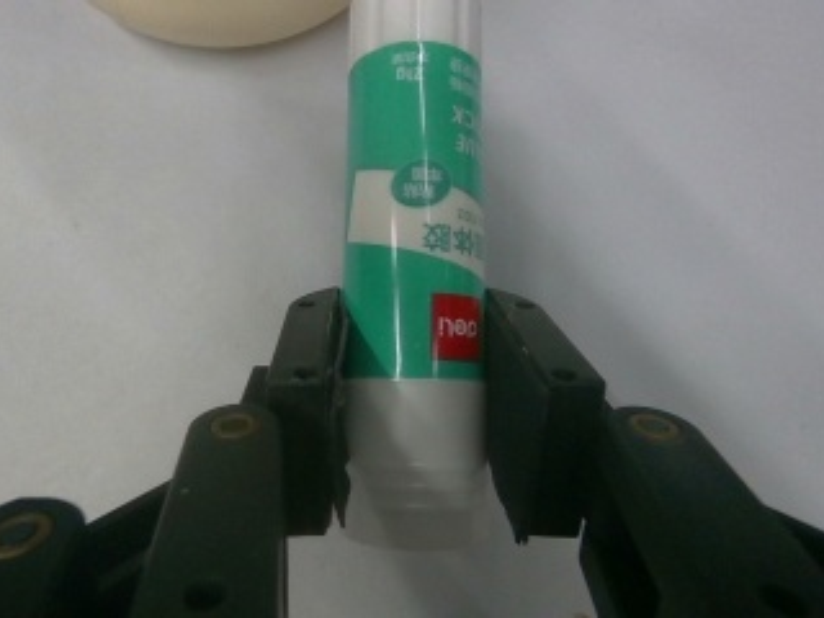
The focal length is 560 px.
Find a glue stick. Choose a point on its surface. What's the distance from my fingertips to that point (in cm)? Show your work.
Where the fingertips would meet: pixel (399, 340), depth ≈ 11.2 cm
Glue stick: pixel (413, 248), depth ≈ 7.5 cm
Ahead = object depth − fingertip depth = 7.5 − 11.2 = -3.7 cm
Right of the fingertips ≈ -0.1 cm
Down from the fingertips ≈ -1.4 cm
Distance = √(ahead² + right² + down²) = √((-3.7)² + (-0.1)² + (-1.4)²) = 4.0 cm
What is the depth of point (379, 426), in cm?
7.6
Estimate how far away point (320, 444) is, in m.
0.07
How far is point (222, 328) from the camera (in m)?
0.14
